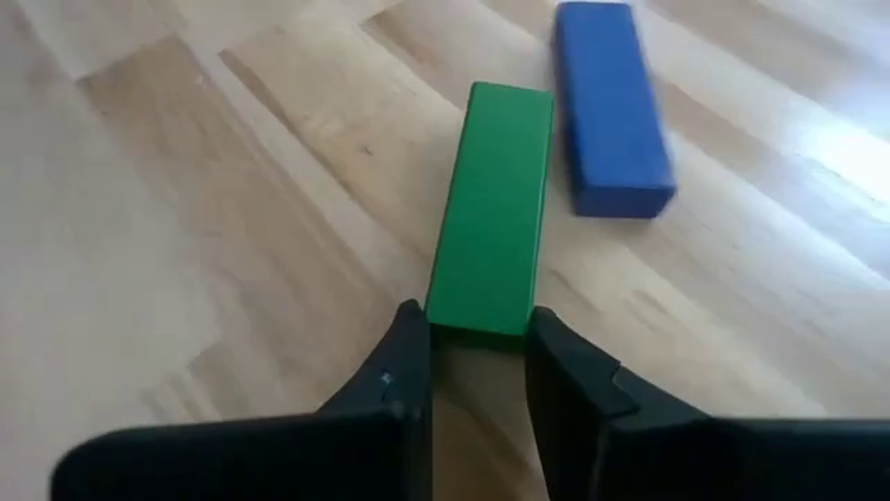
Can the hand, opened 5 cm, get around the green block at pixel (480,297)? yep
